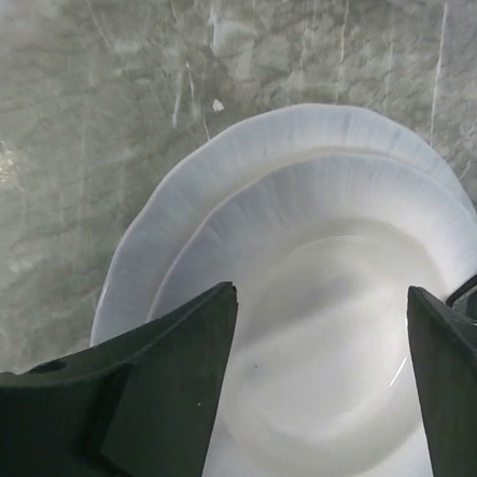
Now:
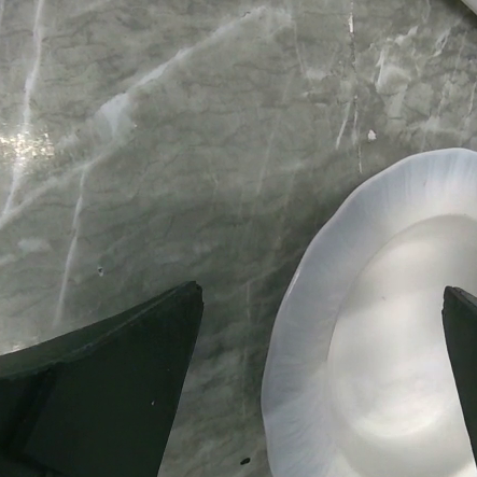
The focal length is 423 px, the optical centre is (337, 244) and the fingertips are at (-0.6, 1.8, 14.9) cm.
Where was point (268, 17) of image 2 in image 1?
out of view
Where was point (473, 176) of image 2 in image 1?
[329, 134]
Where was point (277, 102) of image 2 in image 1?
[82, 87]
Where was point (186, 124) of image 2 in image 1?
out of view
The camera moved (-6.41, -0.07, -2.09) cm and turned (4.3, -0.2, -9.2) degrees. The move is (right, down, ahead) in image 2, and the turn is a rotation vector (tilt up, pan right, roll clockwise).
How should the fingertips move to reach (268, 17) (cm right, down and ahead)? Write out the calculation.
In image 1: out of view, so can't triangulate
Estimated depth ≈ 18.9 cm
Right of the camera = (x − centre x) × depth ÷ focal length = (268 − 337) × 18.9 ÷ 423 = -3.1 cm
Down from the camera = (y − centre y) × depth ÷ focal length = (17 − 244) × 18.9 ÷ 423 = -10.1 cm
From the fingertips = (right, down, depth) − fingertips = (-3.1, -10.1, 18.9) − (-0.6, 1.8, 14.9) = (-2.5, -11.9, 4.0) cm
Is that point where the fingertips would close? no
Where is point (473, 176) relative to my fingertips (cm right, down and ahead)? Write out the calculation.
In image 1: (329, 134)
Lens distortion: small
Without the rotation = (329, 134) rotated by (-4.3, 0.2, 9.2) degrees = (345, 167)
Shift in x = 345 − 473 = -128 px
Pixels from centre = 345 − 337 = 8 px
Depth = (focal length × move right − pixels from centre × move ahead) ÷ shift = (423 × (-6.41) − 8 × (-2.09)) ÷ (-128) = (-2711.43 − (-16.72)) ÷ (-128) = -2694.71 ÷ (-128) = 21.1 cm
Right of the camera = (x − centre x) × depth ÷ focal length = (473 − 337) × 21.1 ÷ 423 = 6.8 cm
Down from the camera = (y − centre y) × depth ÷ focal length = (176 − 244) × 21.1 ÷ 423 = -3.4 cm
From the fingertips = (right, down, depth) − fingertips = (6.8, -3.4, 21.1) − (-0.6, 1.8, 14.9) = (7.4, -5.2, 6.2) cm
Is that point where the fingertips would close? no
